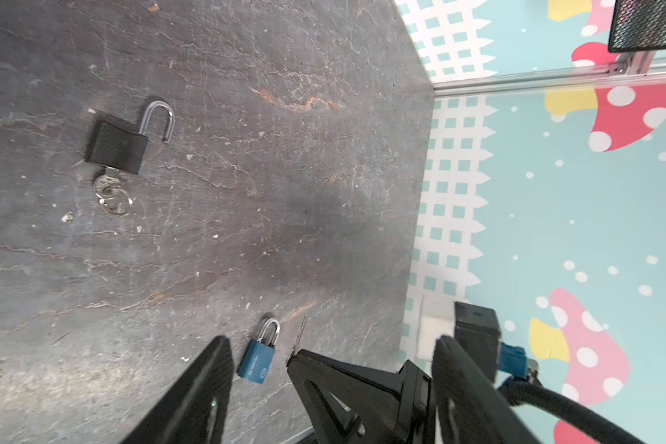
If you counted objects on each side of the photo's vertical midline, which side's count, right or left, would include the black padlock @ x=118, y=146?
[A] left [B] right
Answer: [A]
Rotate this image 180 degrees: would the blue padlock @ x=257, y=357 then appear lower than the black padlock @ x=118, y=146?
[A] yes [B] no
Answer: [B]
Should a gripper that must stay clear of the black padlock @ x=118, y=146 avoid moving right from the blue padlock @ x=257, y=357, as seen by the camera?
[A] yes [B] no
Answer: [B]
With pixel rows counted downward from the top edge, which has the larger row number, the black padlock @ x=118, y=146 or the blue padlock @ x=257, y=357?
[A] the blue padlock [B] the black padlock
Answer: [A]
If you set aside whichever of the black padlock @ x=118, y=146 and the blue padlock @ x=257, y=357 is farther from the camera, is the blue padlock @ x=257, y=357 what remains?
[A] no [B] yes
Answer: [A]
